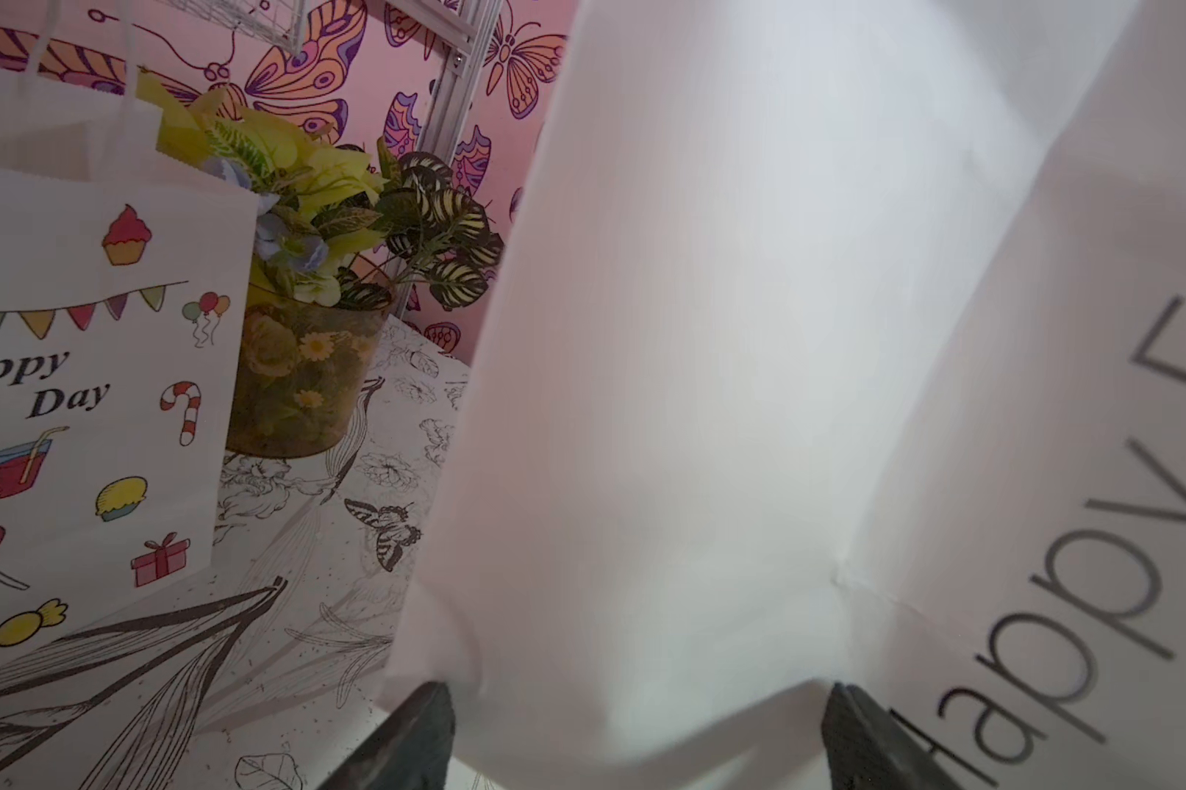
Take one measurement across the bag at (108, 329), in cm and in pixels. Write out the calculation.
Actual size ≈ 28.7 cm
Edge pixels: (108, 95), (108, 613)
Size in pixels = 613 - 95 = 518 px
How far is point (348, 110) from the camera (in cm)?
58.7
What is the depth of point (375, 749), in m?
0.072
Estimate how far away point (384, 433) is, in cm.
57.9
